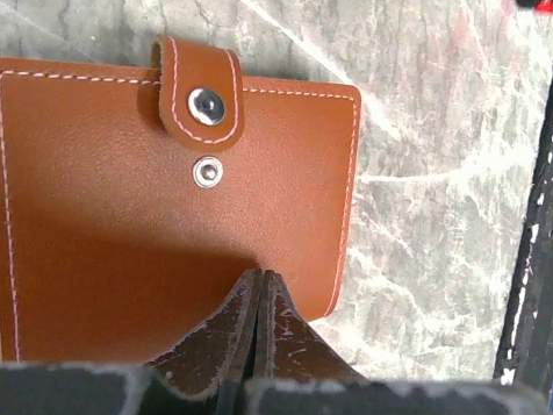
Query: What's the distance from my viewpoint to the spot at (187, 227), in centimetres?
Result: 13.3 cm
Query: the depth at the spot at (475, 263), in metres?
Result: 0.242 m
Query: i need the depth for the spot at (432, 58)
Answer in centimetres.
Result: 20.1 cm
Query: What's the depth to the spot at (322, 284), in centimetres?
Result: 16.3 cm
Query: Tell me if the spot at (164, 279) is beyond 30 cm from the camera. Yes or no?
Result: no
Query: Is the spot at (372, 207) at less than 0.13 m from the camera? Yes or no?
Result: no
